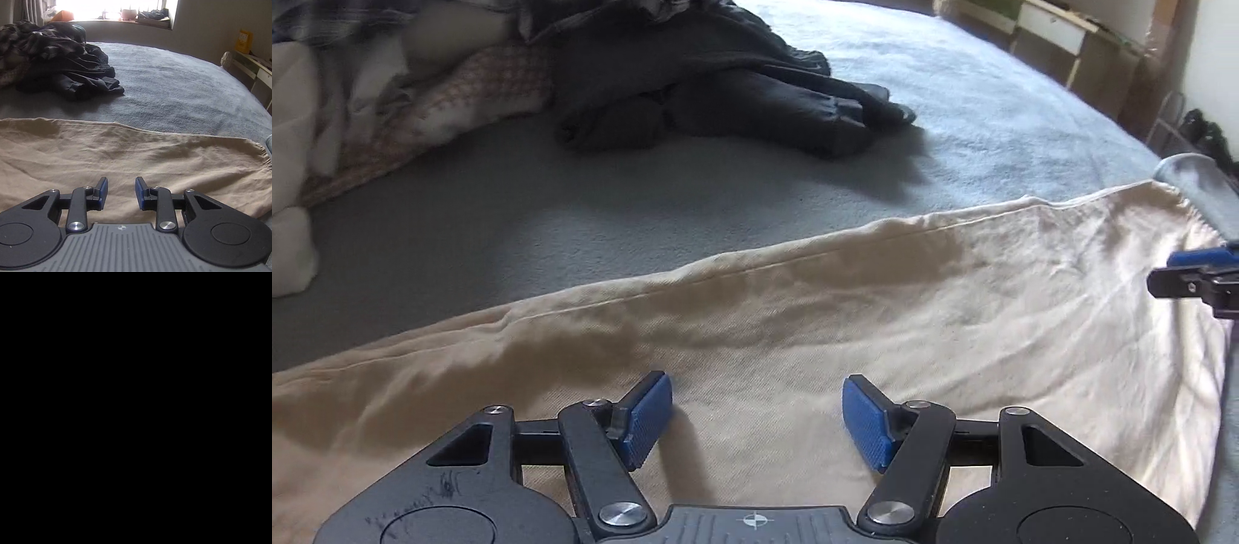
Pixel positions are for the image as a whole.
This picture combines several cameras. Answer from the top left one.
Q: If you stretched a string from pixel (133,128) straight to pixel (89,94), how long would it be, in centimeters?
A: 14.8
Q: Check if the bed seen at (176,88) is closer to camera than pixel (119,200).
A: No
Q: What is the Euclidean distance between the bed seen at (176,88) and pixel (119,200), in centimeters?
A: 38.1
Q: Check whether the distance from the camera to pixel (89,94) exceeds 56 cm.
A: No
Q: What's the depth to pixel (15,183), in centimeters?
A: 16.6
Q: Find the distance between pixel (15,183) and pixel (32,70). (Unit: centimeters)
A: 32.3
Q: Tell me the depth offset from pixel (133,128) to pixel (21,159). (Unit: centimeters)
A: -7.4
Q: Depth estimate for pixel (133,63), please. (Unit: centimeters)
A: 57.3
